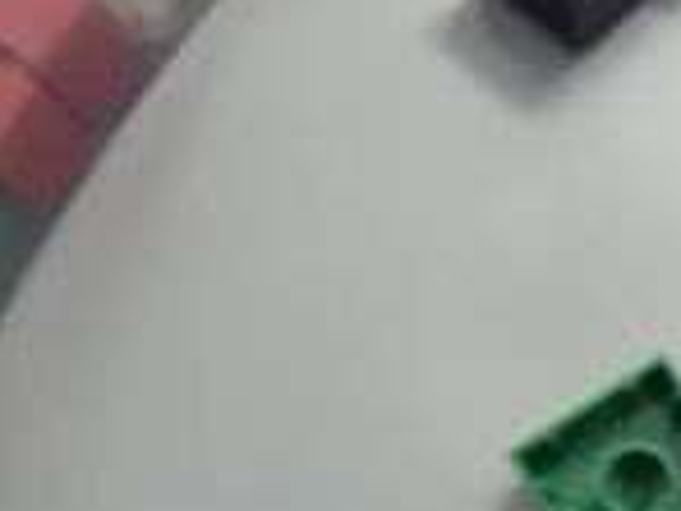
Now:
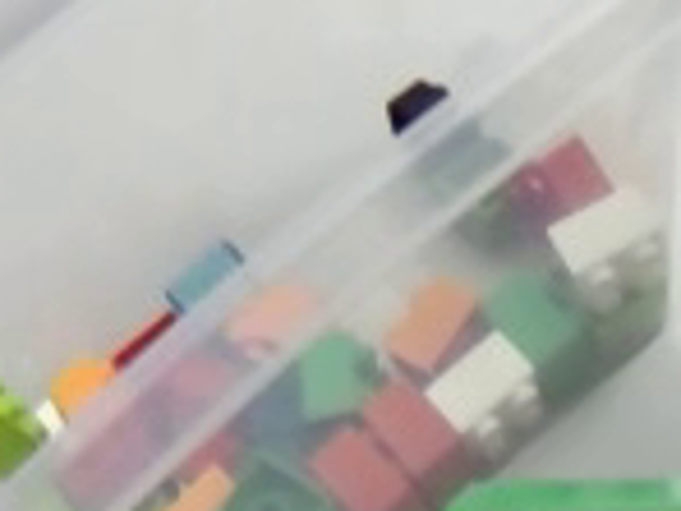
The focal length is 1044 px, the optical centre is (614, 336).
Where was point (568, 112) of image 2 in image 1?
out of view
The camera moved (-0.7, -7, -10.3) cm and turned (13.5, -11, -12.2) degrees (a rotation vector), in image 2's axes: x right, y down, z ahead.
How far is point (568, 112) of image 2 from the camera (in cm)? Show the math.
Same point in image 1: out of view, so can't triangulate
Estimated depth ≈ 20.4 cm
